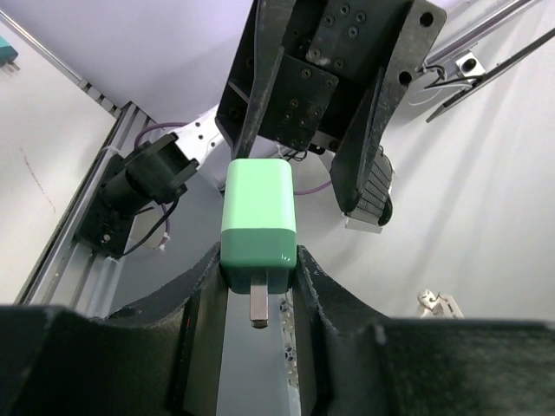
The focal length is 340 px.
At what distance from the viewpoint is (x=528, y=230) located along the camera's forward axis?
45.12 inches

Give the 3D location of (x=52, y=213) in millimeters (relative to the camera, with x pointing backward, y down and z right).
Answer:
(-438, 4, -291)

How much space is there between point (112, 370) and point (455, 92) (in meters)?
0.773

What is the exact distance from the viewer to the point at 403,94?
0.170 meters

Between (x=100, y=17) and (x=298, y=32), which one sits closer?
(x=298, y=32)

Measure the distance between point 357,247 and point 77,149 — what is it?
0.894 meters

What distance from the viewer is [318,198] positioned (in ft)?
3.408

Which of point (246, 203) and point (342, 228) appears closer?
point (246, 203)

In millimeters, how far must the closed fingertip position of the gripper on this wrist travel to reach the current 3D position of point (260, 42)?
95

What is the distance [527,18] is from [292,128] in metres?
0.794

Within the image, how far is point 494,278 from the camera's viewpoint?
50.87 inches

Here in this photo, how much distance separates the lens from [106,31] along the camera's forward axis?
2.060ft

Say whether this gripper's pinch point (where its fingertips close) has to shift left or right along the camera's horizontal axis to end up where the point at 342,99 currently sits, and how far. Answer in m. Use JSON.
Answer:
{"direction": "right", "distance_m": 0.046}

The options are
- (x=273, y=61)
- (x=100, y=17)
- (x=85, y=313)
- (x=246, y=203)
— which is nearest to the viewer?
(x=246, y=203)

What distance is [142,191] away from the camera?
49.2 cm

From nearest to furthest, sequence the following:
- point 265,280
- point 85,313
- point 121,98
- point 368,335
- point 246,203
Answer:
point 368,335
point 265,280
point 246,203
point 85,313
point 121,98

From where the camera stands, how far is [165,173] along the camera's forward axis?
46.0cm

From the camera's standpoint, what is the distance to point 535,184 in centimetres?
102.9

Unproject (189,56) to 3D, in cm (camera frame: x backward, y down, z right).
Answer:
(-67.3, -30.6, -17.3)

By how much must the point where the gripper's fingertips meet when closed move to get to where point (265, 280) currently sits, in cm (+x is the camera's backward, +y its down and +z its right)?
(4.9, 0.3, 0.3)

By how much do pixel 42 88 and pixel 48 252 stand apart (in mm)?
283

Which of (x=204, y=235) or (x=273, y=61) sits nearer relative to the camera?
(x=273, y=61)

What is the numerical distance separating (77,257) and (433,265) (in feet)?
3.797

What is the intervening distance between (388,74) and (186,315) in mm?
151

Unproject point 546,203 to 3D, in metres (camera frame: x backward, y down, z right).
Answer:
(-1.073, -0.022, 0.865)

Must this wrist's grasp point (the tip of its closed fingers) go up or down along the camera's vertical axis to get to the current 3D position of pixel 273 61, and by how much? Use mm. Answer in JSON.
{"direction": "up", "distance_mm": 86}

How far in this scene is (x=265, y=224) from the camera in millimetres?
124
